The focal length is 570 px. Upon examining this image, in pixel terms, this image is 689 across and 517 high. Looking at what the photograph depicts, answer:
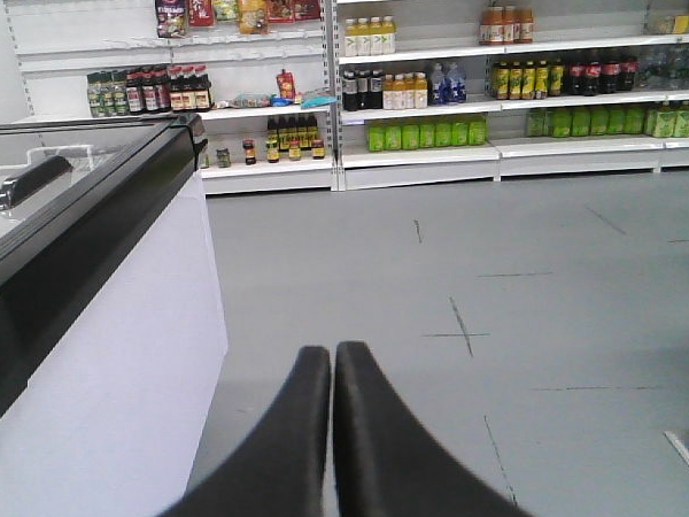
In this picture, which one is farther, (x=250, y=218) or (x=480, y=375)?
(x=250, y=218)

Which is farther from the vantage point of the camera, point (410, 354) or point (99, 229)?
point (410, 354)

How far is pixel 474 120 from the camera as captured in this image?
324.1 centimetres

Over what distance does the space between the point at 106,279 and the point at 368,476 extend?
0.580 metres

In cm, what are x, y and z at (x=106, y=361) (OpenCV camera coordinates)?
(-25.4, 11.0, 60.8)

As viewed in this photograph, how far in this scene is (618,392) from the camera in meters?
1.532

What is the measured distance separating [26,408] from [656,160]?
343.3 cm

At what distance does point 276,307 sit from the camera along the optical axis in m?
2.016

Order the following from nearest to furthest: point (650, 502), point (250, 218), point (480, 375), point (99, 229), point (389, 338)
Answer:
point (99, 229)
point (650, 502)
point (480, 375)
point (389, 338)
point (250, 218)

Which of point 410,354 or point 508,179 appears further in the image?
point 508,179

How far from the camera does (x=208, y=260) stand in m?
1.091

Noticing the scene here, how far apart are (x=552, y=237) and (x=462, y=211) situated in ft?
1.562

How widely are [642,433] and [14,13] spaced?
3522 millimetres

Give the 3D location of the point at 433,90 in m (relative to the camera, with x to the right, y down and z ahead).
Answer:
(0.490, -0.929, 3.118)

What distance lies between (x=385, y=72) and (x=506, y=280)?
62.66 inches

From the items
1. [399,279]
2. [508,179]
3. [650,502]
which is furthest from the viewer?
[508,179]

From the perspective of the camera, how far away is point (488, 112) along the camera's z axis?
3.370 m

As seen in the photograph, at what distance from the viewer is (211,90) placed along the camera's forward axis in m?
3.296

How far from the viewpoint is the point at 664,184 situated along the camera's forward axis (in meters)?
3.004

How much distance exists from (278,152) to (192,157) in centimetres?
234.1

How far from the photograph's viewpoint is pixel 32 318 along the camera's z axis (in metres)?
0.447

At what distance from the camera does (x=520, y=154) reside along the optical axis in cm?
313.4

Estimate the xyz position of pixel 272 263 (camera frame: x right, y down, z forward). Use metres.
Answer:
(-0.298, 0.022, 2.344)
